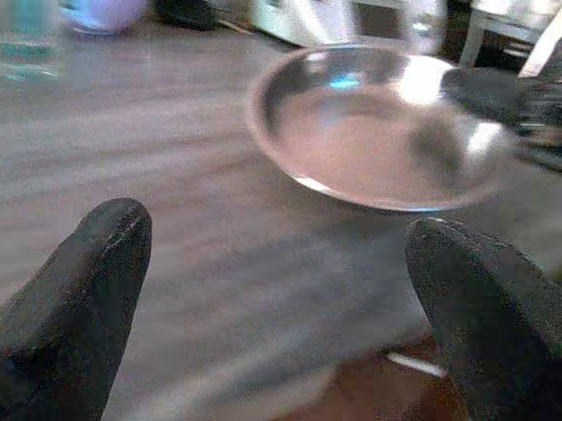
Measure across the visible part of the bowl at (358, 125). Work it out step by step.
Real size ≈ 15.6 cm
Edge pixels: (250, 112), (512, 144)
Size in pixels = √((512 - 250)² + (144 - 112)²) = 264 px
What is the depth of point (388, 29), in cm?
55.4
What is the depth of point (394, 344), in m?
0.17
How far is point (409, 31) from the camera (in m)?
0.57
